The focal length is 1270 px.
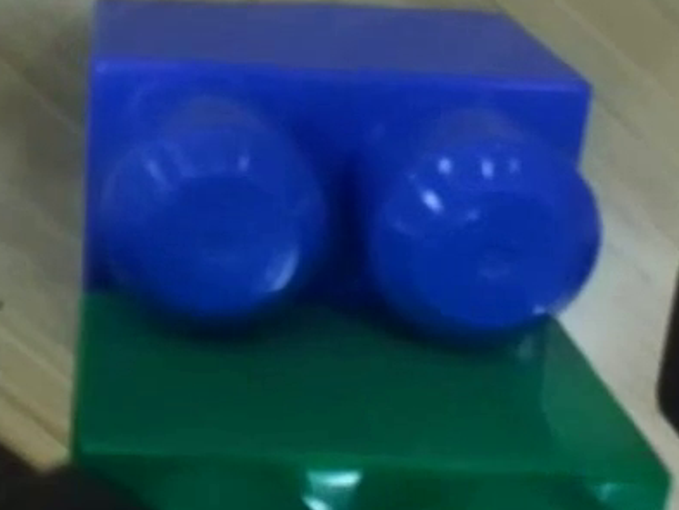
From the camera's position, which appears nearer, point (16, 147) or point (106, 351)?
point (106, 351)

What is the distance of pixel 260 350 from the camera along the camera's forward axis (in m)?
0.14

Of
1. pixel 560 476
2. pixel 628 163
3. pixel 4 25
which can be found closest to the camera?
pixel 560 476

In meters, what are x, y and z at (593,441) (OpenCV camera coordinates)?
(0.025, 0.019, 0.137)

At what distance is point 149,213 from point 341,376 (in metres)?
0.03

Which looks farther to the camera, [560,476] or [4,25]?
[4,25]

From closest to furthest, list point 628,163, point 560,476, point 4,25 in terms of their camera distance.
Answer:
point 560,476 → point 4,25 → point 628,163

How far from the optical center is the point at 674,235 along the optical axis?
21.0cm

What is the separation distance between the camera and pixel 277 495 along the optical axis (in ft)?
0.41

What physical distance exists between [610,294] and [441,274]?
0.260 feet

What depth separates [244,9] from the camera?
17.6cm

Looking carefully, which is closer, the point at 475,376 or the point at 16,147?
the point at 475,376

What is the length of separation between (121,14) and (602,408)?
3.04 inches

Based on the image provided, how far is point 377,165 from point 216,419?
3.4cm

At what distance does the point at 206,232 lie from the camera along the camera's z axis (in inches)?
5.20

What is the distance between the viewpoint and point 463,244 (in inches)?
5.49

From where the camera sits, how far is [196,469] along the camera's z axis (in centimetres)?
12.4

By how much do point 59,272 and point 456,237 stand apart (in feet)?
0.27

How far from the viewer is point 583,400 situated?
144 mm

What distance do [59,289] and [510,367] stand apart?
0.272 feet

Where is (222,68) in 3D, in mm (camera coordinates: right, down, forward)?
(-13, -21, 142)

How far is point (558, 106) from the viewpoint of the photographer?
5.95 inches

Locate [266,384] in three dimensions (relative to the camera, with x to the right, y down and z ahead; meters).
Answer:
(-0.008, 0.014, 0.136)
